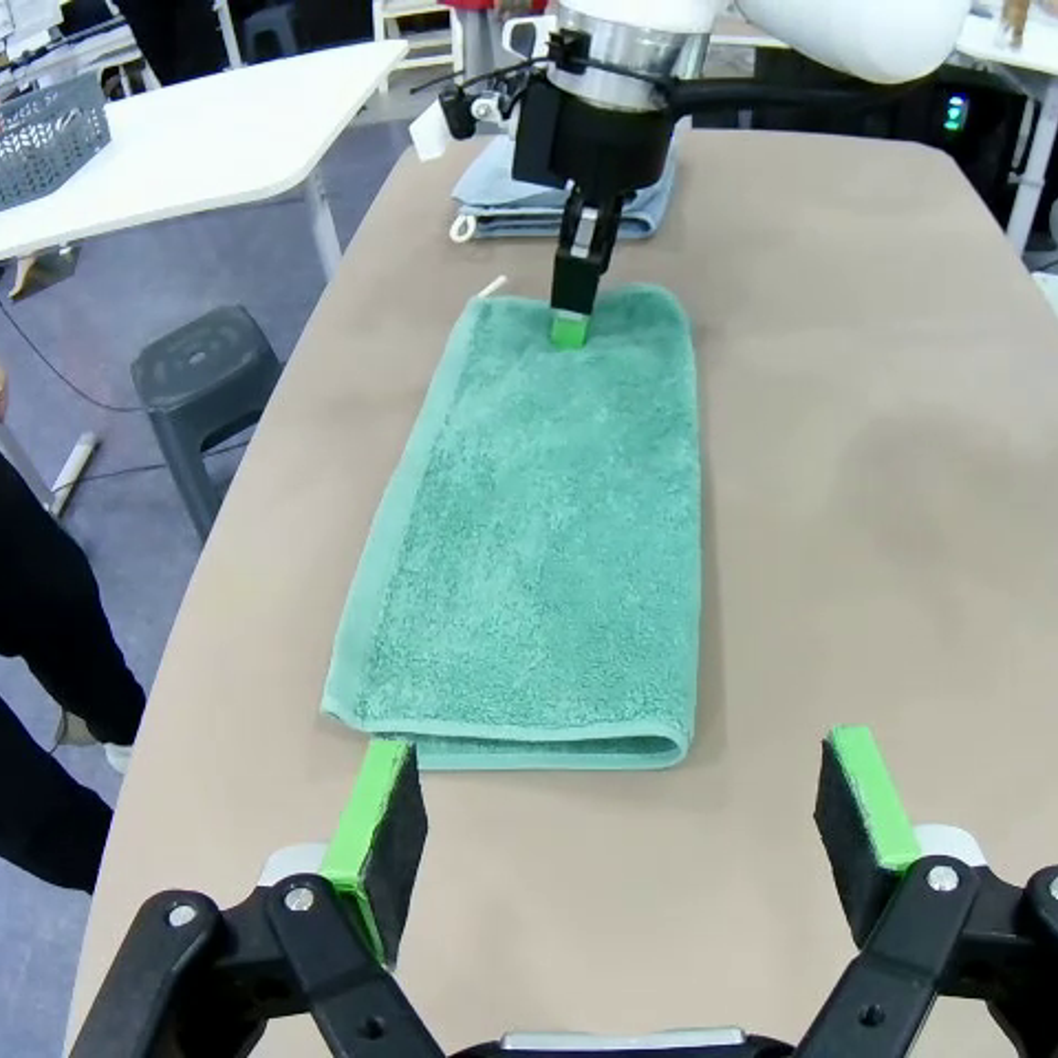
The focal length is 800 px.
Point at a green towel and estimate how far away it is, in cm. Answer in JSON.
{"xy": [521, 627], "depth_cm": 39.8}
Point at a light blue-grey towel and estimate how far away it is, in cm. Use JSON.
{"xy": [505, 208], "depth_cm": 63.8}
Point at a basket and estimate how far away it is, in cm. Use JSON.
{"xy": [20, 148], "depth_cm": 86.6}
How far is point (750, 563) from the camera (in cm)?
42.3
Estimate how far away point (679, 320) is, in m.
0.541
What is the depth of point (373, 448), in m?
0.489
